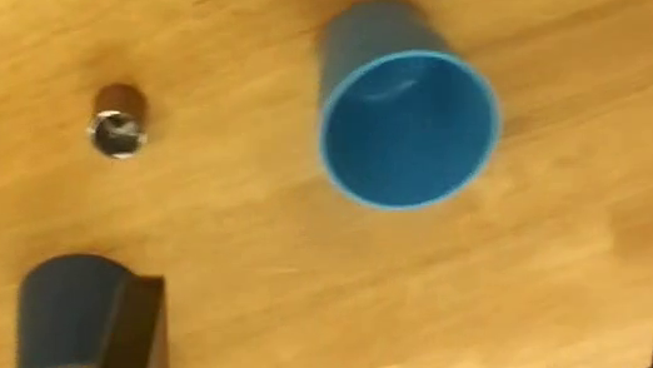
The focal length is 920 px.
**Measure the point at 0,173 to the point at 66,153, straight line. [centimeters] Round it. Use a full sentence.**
distance from the point at 0,173 to the point at 66,153 is roughly 4 cm

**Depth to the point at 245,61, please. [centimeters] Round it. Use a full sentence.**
From the lens, the point at 245,61 is about 46 cm away.

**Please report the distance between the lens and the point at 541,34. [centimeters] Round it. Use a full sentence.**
Along the camera's viewing axis, the point at 541,34 is 47 cm out.

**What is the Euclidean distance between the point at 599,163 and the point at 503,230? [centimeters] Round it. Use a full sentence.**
Taking depth into account, the point at 599,163 and the point at 503,230 are 6 cm apart.

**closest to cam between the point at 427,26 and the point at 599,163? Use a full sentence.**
Of the two, the point at 427,26 and the point at 599,163, the one nearest the camera is the point at 427,26.

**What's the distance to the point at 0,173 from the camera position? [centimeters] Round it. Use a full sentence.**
The camera is separated from the point at 0,173 by 48 cm.

